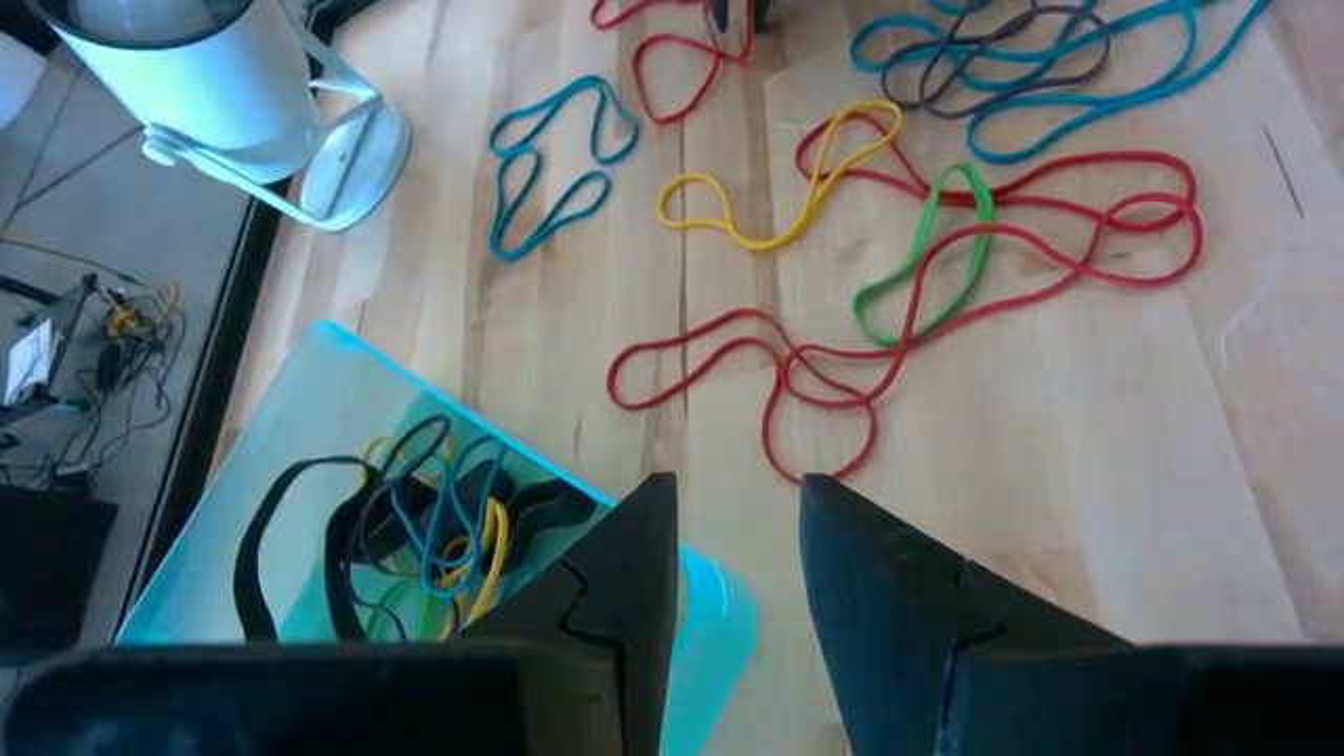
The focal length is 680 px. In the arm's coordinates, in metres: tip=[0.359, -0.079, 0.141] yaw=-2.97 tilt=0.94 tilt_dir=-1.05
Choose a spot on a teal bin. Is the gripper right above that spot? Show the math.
Teal bin: at (343, 400)
Spot straight below the gripper: (892, 631)
Offset right in the image ≈ -0.250 m
Offset up in the image ≈ 0.126 m
Image right, in the arm's axes = (cos(yaw), sin(yaw)) = (cos(-2.97), sin(-2.97)) = (-0.985, -0.171)
Image up, in the arm's axes = (-sin(yaw), cos(yaw)) = (0.171, -0.985)
Move = offset right · image right + offset up · image up = -0.250 · (-0.985, -0.171) + 0.126 · (0.171, -0.985) = (0.268, -0.081) m
Goal = tip + move = (0.359, -0.079) + (0.268, -0.081) = (0.627, -0.160) m
Length of the move = √(0.268² + (-0.081)²) = 0.280 m
Lined up (within 0.02 m)? 0.280 ≥ 0.02, so no
